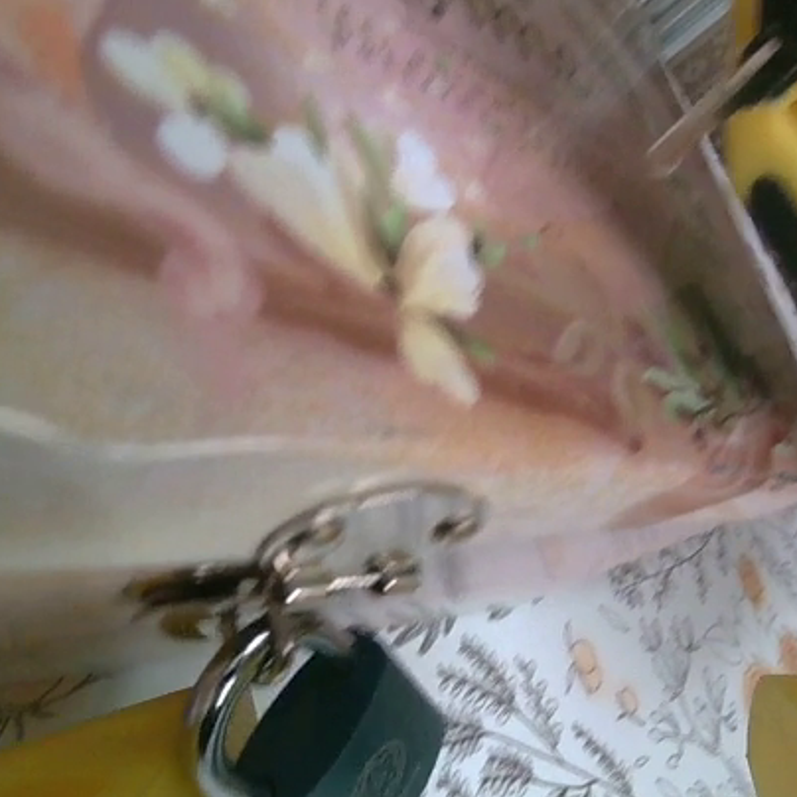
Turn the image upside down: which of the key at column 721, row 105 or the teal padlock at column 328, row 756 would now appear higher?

the teal padlock

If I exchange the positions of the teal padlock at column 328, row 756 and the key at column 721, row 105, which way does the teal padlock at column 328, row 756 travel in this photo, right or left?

right

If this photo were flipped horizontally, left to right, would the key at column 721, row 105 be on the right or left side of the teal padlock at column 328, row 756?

left

